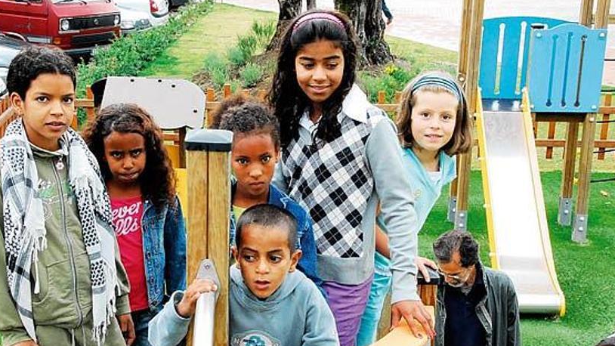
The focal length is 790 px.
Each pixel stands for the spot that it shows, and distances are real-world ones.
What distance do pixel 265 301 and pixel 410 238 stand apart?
0.53 m

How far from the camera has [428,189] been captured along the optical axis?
2736 millimetres

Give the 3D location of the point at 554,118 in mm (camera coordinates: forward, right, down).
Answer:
(6529, 2059, -450)

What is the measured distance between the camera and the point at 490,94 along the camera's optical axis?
22.2 ft

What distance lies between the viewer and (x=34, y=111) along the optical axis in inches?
88.4

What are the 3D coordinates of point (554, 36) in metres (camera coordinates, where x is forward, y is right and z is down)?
(6.25, 1.96, -1.09)

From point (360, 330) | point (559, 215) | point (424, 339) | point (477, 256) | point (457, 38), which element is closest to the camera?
point (424, 339)

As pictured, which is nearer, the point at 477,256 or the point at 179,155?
the point at 477,256

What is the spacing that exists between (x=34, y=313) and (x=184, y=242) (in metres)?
0.61

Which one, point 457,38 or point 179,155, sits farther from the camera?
point 457,38

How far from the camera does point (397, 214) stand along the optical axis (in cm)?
214

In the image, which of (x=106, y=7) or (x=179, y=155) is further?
(x=106, y=7)

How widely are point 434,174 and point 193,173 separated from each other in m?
1.48

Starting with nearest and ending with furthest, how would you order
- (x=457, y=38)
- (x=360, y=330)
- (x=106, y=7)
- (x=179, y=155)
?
(x=360, y=330) → (x=179, y=155) → (x=106, y=7) → (x=457, y=38)

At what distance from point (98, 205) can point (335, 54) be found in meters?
0.86

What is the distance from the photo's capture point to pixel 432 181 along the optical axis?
2.77 metres

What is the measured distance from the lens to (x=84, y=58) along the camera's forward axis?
12800 millimetres

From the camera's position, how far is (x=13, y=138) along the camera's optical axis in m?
2.23

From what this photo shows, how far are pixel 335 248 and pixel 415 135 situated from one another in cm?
78

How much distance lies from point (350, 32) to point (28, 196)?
1015 millimetres

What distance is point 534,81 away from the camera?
6.33m

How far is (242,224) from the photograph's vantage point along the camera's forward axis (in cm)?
182

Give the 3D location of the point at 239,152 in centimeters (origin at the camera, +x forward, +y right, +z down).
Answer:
(210, -18, -6)
